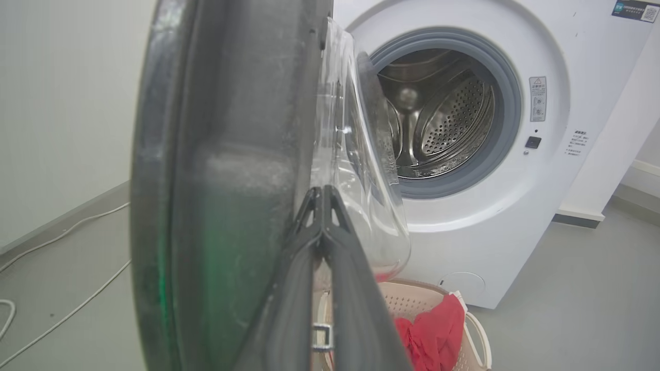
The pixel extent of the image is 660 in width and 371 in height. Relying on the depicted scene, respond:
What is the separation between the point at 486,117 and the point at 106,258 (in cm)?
109.8

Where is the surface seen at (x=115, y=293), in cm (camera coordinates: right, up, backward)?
(-56.7, -31.0, -65.4)

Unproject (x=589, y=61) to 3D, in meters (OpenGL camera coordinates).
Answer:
(0.430, 0.192, -0.390)

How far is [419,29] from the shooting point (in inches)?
17.53

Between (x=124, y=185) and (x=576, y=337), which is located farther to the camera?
(x=124, y=185)

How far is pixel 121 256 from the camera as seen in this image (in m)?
0.770

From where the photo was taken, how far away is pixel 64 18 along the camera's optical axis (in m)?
0.683

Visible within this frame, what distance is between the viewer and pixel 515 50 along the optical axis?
0.421m

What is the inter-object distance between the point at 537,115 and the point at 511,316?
563mm

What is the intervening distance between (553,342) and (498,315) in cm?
13.7

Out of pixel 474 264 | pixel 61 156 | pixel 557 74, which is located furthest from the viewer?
pixel 61 156

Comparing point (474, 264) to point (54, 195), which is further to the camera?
point (54, 195)

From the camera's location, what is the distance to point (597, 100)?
409 millimetres

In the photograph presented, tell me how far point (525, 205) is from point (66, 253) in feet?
4.158

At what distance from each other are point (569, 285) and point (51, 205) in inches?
67.12

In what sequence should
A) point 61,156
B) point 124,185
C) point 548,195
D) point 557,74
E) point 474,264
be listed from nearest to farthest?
point 557,74, point 548,195, point 474,264, point 61,156, point 124,185

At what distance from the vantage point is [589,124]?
428mm

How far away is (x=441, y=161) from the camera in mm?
576

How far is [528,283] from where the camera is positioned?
788 mm

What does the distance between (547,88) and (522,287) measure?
64.9cm

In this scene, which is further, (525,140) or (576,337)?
(576,337)

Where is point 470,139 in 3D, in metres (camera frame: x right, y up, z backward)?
(0.306, 0.084, -0.539)

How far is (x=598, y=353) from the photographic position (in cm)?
59.0
